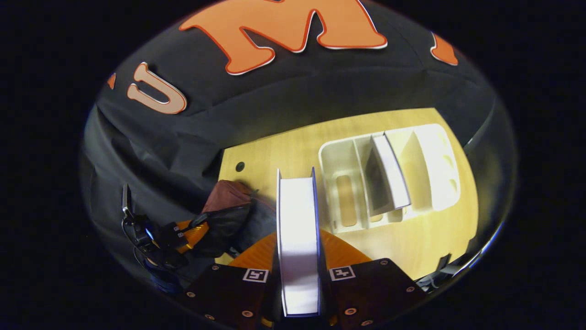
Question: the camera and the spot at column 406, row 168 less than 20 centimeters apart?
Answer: nope

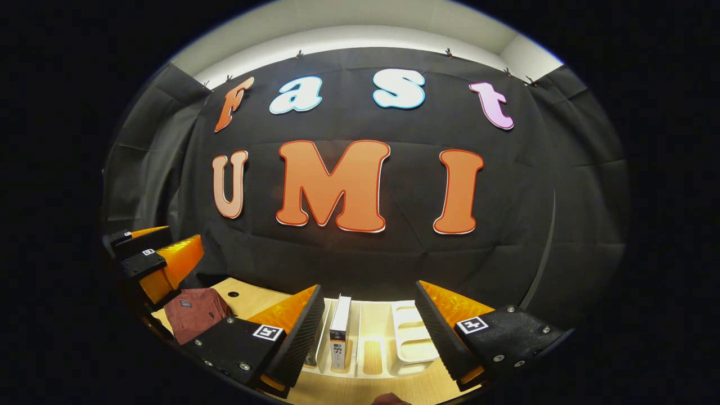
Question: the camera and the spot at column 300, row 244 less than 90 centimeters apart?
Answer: yep

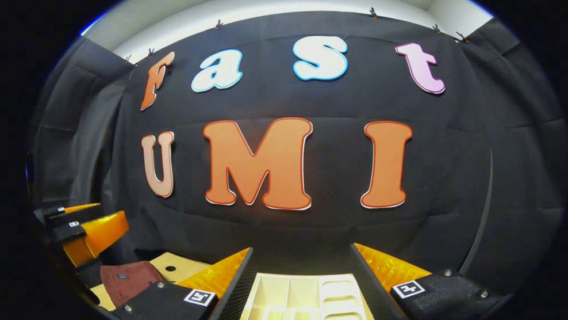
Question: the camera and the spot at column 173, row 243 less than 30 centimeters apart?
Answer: nope

